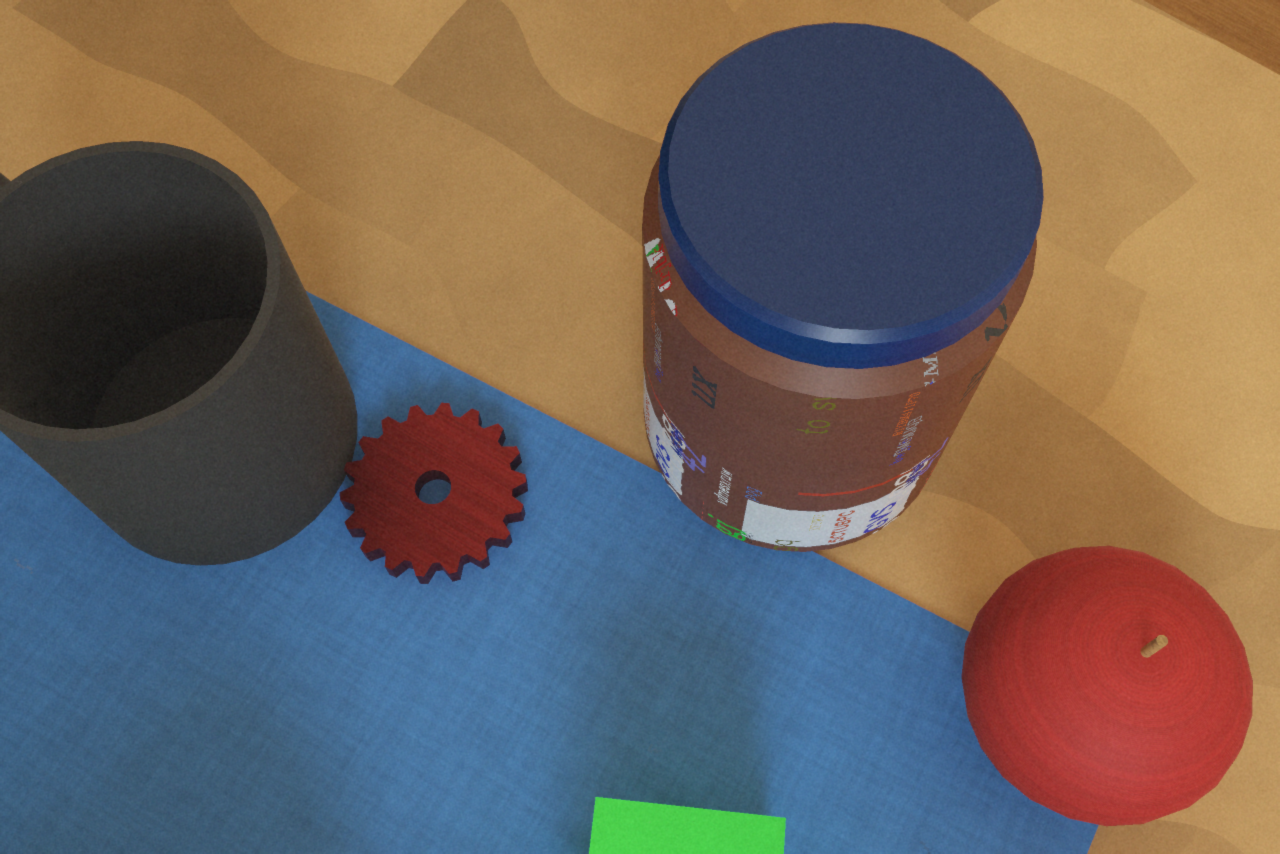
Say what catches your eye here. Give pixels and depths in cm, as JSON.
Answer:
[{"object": "gear", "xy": [446, 521], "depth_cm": 36.6}]

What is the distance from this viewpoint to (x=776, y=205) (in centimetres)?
26.7

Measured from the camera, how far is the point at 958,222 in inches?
10.45

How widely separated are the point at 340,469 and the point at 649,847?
0.144m

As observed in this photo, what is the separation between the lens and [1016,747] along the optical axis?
30.5 centimetres

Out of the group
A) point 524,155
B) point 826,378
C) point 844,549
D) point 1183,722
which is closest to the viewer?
point 826,378

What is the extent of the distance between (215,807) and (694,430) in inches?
6.32

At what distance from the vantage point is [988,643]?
0.314m

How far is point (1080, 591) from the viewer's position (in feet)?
1.001

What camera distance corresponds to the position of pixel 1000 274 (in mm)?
260

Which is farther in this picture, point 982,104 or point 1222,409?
point 1222,409

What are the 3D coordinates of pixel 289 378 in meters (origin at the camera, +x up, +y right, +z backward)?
(0.012, -0.086, -0.320)

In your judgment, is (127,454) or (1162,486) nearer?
(127,454)

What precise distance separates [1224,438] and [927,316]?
17.4 centimetres

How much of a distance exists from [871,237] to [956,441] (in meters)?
0.136

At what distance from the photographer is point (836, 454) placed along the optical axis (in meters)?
0.299

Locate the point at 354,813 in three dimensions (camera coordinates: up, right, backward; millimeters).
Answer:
(-101, -75, -342)

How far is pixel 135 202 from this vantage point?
33.8 cm
